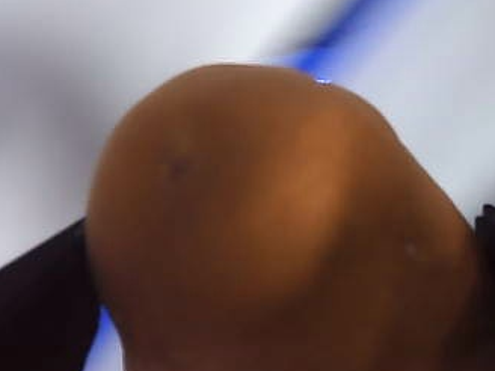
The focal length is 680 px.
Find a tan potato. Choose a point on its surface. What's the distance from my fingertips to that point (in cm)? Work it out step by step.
Where the fingertips would meet: at (294, 231), depth ≈ 13.3 cm
Tan potato: at (295, 291), depth ≈ 9.2 cm
Forward = object depth − fingertip depth = 9.2 − 13.3 = -4.1 cm
Right of the fingertips ≈ 0.0 cm
Down from the fingertips ≈ 0.0 cm
Distance = √(forward² + right² + down²) = √((-4.1)² + 0.0² + 0.0²) = 4.1 cm
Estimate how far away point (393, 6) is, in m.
0.281
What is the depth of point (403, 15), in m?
0.284
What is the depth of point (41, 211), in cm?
22.2
